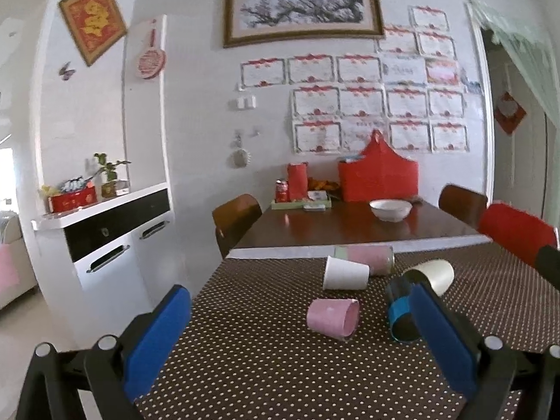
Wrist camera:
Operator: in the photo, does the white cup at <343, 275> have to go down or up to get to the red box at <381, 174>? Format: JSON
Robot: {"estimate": "up"}
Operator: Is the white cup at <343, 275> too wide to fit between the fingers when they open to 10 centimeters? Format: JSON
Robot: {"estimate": false}
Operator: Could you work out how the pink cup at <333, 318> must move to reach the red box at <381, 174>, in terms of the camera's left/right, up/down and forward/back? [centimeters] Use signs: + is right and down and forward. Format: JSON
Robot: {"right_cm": 37.6, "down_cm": -35.1, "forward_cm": 94.1}
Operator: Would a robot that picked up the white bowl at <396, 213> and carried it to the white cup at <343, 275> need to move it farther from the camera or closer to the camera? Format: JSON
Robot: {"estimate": "closer"}
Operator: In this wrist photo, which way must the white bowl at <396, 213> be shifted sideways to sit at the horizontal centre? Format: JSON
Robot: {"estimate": "left"}
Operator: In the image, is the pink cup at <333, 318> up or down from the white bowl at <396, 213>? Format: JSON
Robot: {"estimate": "down"}
